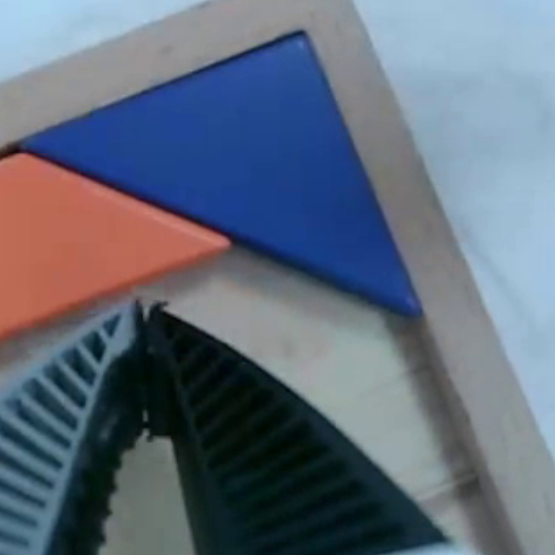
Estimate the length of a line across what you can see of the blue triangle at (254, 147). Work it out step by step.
Physical size ~ 3.4 cm
Opposite edges: (219, 230), (304, 34)
Apparent size = sqrt((304 - 219)**2 + (230 - 34)**2) = 214 px
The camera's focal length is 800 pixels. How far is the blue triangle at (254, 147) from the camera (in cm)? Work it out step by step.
Distance = focal length * physical size / apparent size = 800 * 3.4 / 214 = 12.7 cm
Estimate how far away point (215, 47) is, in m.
0.13
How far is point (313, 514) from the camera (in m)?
0.09
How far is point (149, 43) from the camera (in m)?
0.12
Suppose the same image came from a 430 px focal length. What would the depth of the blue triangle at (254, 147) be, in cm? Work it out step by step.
Distance = focal length * physical size / apparent size = 430 * 3.4 / 214 = 6.8 cm
